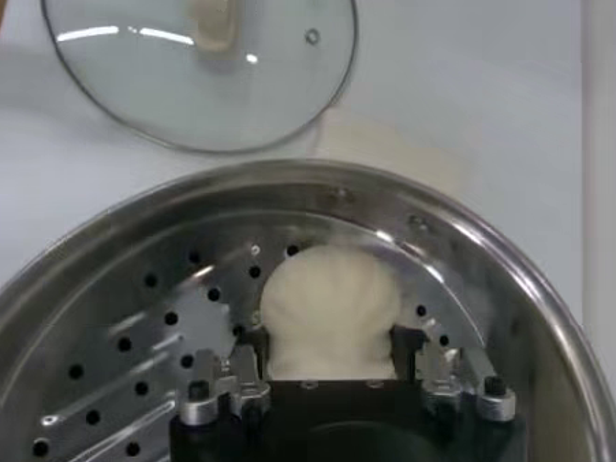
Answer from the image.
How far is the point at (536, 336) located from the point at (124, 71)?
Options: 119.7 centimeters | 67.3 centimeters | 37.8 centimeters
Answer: 37.8 centimeters
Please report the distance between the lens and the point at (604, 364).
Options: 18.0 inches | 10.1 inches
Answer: 18.0 inches
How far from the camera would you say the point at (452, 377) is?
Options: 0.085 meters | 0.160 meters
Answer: 0.160 meters
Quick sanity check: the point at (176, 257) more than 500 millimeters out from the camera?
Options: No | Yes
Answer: No
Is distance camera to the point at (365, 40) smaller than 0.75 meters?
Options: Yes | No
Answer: Yes
